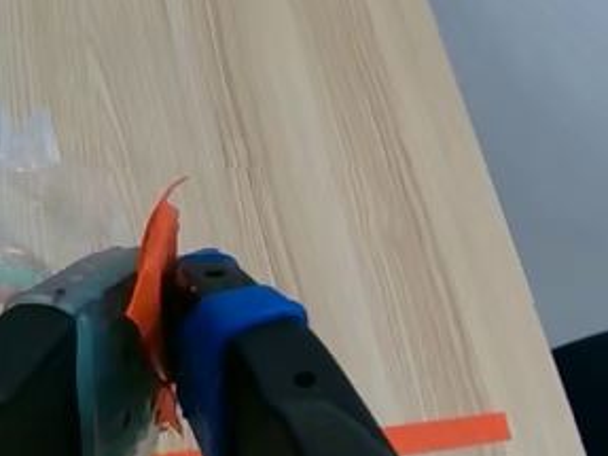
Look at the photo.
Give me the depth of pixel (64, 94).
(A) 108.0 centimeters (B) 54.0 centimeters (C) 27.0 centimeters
B

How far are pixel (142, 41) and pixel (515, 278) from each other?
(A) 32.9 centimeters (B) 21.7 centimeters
A

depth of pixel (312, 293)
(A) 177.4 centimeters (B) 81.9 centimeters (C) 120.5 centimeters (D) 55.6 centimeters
D

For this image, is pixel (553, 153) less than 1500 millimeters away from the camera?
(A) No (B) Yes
B

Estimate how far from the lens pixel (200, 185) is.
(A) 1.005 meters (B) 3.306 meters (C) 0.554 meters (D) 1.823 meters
C

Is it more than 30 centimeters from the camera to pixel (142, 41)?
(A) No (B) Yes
B

